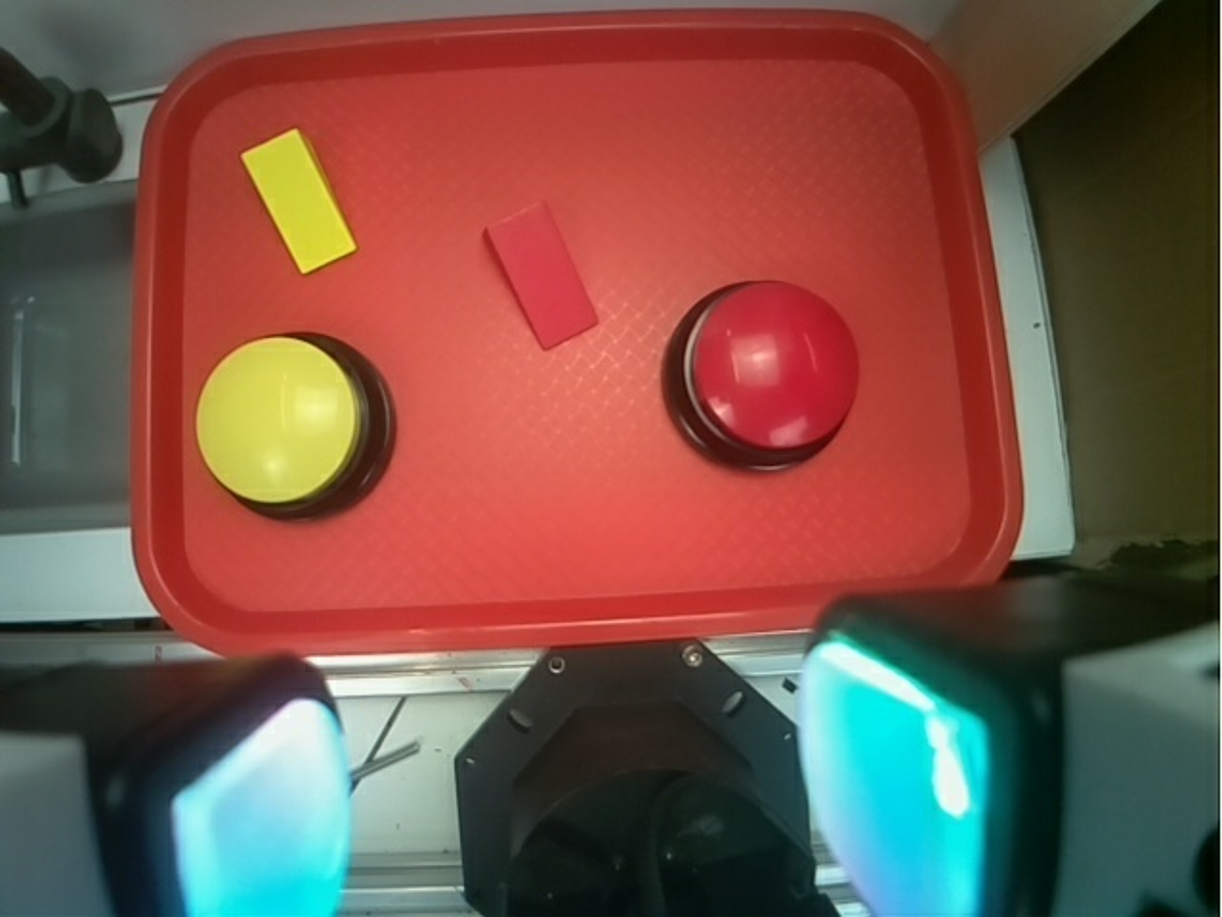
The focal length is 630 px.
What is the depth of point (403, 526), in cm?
29.6
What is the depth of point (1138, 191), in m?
0.255
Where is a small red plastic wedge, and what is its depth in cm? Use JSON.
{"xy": [541, 277], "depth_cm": 29.3}
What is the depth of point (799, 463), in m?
0.293
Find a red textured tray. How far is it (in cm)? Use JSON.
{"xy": [573, 553], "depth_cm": 29.7}
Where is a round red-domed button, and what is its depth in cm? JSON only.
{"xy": [768, 367], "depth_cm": 27.1}
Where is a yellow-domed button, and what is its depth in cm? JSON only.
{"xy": [285, 419], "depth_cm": 26.4}
